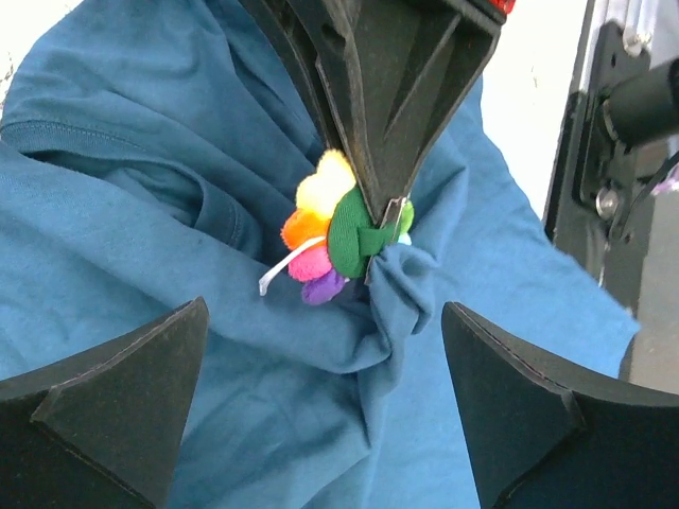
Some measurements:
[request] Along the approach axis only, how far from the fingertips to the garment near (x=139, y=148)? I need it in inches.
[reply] That'd be 3.8 in.
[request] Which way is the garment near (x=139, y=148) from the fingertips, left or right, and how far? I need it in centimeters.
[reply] About 9.6 cm left, I think.
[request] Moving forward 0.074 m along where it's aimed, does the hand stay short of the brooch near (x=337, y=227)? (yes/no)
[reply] No.
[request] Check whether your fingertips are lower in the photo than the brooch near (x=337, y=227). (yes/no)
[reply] Yes.
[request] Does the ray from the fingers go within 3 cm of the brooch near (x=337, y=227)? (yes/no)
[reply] Yes.
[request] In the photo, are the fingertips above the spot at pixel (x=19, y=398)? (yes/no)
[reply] Yes.
